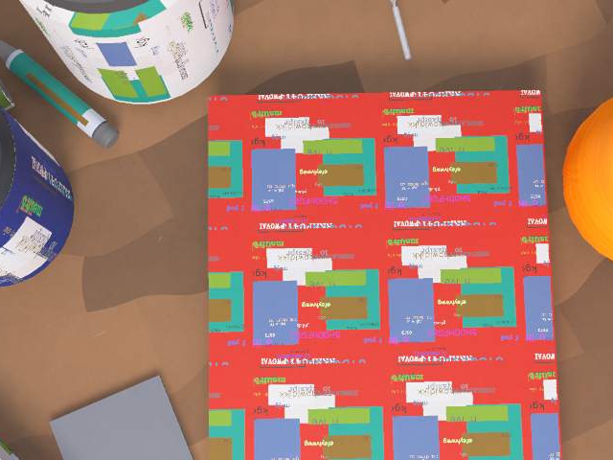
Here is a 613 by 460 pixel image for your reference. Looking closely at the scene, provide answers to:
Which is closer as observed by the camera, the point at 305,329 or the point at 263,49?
the point at 305,329

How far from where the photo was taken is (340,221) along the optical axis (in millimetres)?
478

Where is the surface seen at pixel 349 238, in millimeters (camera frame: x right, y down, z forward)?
(20, 4, 477)

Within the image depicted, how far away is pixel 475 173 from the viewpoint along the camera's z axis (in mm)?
482

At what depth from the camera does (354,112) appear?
48.6 centimetres

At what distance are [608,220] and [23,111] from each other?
0.280m

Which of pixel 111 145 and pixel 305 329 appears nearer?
pixel 305 329

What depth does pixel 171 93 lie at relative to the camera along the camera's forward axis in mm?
495

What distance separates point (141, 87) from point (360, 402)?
0.174 m

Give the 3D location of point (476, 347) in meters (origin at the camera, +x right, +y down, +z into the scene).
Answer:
(0.077, 0.053, 0.468)

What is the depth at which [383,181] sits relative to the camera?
1.578 feet

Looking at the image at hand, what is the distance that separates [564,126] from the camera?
506 millimetres

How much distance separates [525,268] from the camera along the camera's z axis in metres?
0.474

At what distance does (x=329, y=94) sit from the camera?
0.488m

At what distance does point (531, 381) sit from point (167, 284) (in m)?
0.175

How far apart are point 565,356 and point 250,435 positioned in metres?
0.153
